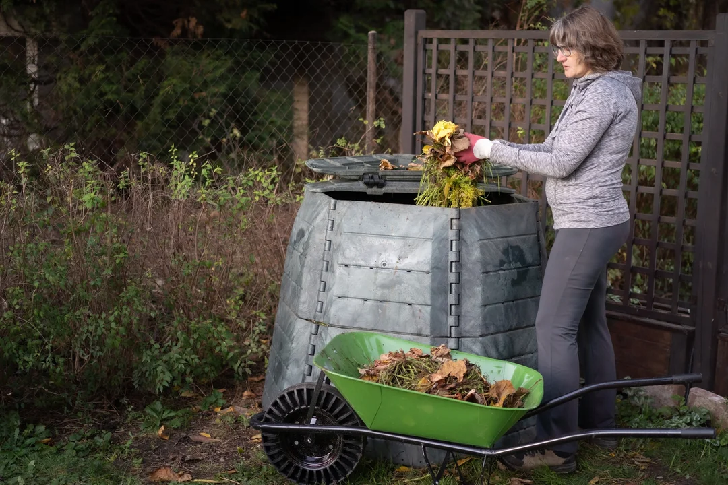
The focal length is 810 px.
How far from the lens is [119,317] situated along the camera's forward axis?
4191 millimetres

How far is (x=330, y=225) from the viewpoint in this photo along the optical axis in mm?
3549

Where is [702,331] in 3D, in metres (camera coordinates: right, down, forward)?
(1.77, 0.47, 4.21)

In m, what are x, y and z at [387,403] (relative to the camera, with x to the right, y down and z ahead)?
(0.09, 0.57, 2.88)

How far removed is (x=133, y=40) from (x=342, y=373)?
6.08 m

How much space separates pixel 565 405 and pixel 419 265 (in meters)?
0.87

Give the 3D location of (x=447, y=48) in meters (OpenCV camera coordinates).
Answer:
(0.53, -1.23, 5.11)

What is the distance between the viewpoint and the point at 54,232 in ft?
14.4

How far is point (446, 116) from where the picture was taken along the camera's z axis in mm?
5492

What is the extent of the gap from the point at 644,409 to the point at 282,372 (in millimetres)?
1909

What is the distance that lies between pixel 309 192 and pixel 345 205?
37cm

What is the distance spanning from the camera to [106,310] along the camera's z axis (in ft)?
13.8

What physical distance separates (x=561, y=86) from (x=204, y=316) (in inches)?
125

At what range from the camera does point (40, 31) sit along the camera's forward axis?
24.6 feet

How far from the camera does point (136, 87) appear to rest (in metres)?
7.68

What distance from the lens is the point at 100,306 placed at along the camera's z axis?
4.19m

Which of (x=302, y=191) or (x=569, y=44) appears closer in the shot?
(x=569, y=44)

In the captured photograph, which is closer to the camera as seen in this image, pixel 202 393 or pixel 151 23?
pixel 202 393

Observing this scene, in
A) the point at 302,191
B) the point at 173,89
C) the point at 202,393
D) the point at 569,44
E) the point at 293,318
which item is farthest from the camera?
the point at 173,89

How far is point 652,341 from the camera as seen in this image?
442 centimetres

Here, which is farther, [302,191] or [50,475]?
[302,191]

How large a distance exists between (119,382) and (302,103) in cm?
591

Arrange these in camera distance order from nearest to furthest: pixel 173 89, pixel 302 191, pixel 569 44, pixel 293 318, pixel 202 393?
1. pixel 569 44
2. pixel 293 318
3. pixel 202 393
4. pixel 302 191
5. pixel 173 89
